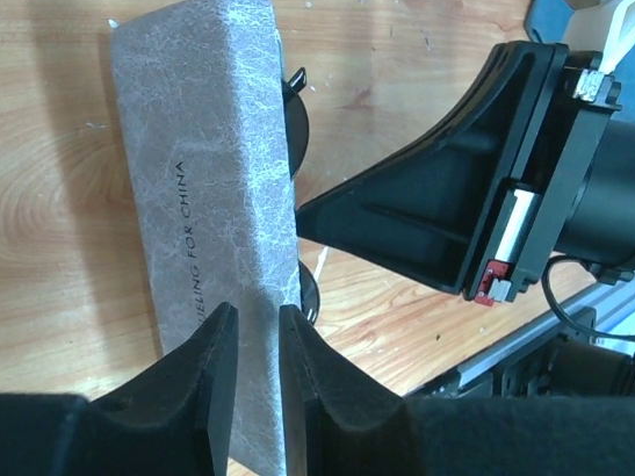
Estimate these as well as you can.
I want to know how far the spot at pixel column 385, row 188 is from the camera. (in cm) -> 22.1 centimeters
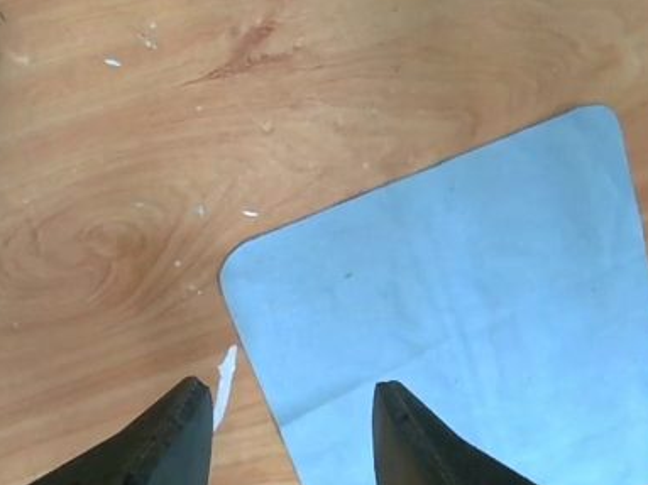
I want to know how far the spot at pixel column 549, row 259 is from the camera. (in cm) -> 23.8 centimeters
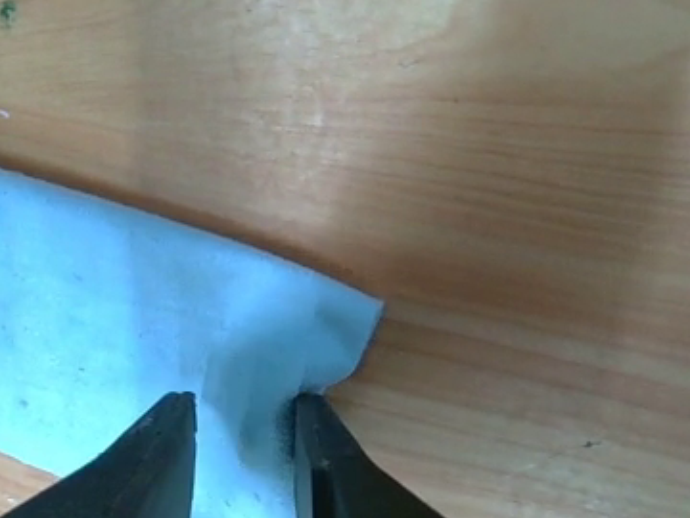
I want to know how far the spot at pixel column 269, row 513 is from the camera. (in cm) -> 15.8 centimeters
